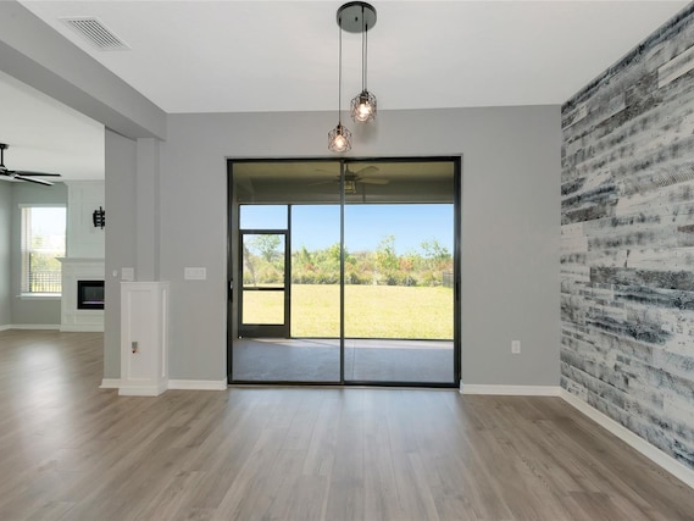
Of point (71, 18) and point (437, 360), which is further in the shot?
point (437, 360)

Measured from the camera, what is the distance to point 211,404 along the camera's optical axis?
345 centimetres

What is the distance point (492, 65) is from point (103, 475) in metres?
3.88

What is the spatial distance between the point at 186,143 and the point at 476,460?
3.83 m

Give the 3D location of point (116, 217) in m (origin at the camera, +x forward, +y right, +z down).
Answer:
(3.89, -2.36, -0.44)

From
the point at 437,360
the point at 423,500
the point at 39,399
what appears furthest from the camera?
the point at 437,360

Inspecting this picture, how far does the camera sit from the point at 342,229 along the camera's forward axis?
4047 millimetres

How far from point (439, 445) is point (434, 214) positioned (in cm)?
246

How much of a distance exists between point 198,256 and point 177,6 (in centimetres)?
227

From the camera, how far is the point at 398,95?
11.4ft

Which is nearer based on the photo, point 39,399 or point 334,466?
point 334,466

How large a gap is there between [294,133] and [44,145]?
3802 mm

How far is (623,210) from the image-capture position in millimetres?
2814

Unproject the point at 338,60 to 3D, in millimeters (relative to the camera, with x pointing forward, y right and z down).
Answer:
(2863, -64, -1506)

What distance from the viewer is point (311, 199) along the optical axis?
13.7 ft

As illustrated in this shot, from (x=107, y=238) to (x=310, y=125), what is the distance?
238 cm

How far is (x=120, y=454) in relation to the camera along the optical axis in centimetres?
254

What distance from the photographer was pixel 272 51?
2751 millimetres

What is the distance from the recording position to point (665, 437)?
242 centimetres

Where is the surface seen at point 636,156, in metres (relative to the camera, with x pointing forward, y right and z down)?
(2.69, 2.05, -0.73)

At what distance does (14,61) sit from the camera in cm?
232

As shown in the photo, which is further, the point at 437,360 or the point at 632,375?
the point at 437,360

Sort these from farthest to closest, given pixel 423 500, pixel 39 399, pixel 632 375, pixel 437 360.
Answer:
pixel 437 360, pixel 39 399, pixel 632 375, pixel 423 500
